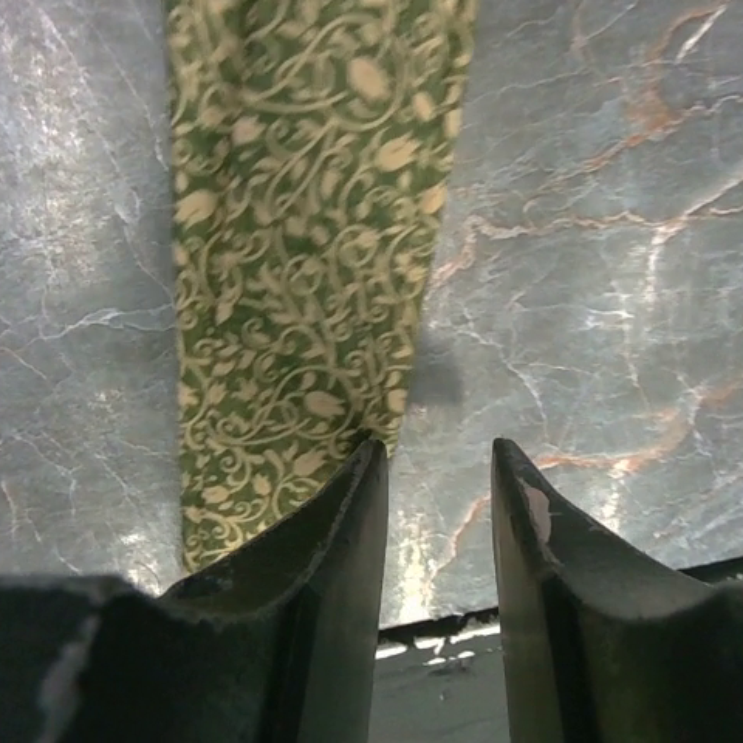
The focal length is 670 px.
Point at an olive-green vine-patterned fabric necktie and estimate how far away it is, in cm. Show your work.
Position in the image: (318, 84)
Edges: (178, 284), (423, 284)
Span in pixels = 423 - 178 = 245 px
Physical span: about 4.9 cm
Distance from the camera = focal length * physical span / span in pixels = 670 * 4.9 / 245 = 13.4 cm
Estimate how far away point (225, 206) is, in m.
0.127
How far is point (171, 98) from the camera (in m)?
0.118
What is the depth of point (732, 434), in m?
0.196
